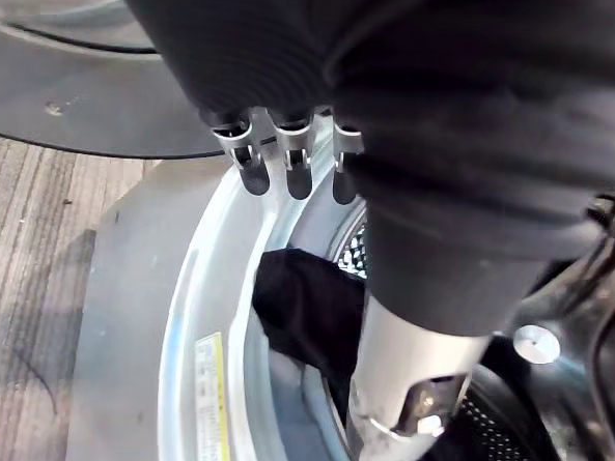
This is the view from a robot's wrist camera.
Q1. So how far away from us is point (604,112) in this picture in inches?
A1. 1.6 inches

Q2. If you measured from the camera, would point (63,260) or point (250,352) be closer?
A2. point (250,352)

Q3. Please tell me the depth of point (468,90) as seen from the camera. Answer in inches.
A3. 1.7 inches

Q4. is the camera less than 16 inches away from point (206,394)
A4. yes

